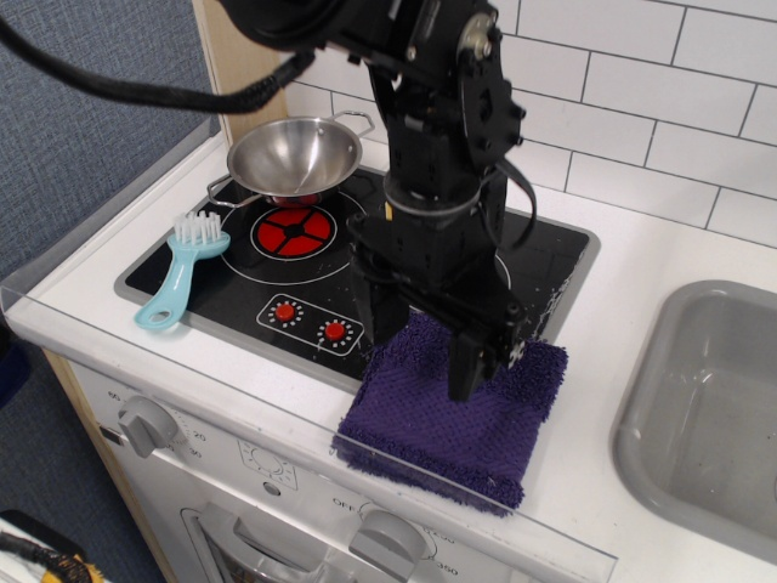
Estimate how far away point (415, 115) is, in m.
0.273
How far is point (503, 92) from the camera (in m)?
0.271
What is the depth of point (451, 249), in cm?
31.1
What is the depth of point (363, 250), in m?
0.356
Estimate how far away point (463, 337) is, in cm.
31.9
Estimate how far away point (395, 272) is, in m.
0.355
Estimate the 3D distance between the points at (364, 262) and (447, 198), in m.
0.078
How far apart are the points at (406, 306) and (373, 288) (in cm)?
3.6
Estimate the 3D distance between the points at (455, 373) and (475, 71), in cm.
14.3
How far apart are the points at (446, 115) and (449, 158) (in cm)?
1.6
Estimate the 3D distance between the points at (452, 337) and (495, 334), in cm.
1.9
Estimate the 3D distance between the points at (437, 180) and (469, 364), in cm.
8.8
